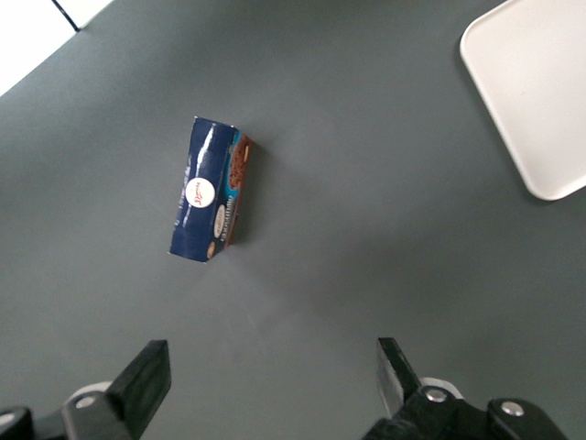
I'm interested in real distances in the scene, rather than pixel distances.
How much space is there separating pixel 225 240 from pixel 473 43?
1.382ft

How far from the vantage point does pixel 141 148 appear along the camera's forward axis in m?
0.50

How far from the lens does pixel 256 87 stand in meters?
0.49

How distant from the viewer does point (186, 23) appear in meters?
0.48

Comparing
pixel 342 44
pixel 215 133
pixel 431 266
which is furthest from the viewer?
pixel 431 266

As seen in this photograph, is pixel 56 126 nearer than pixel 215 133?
No

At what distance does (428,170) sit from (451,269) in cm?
14.6

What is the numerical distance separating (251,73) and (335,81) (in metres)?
0.12

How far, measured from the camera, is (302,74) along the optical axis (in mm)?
484

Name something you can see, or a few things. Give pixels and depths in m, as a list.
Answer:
- cookie box (211,202): 0.388 m
- tray (540,91): 0.475 m

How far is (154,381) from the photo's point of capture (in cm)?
13.3

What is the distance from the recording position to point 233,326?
20.91 inches

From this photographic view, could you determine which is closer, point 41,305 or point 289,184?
point 289,184

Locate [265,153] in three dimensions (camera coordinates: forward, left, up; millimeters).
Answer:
(499, 43, 100)

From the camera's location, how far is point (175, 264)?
52.3cm

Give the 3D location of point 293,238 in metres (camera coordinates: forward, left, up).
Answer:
(0.512, 0.003, -0.020)

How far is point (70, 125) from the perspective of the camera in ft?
1.65

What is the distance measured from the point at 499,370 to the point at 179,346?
1.575 feet
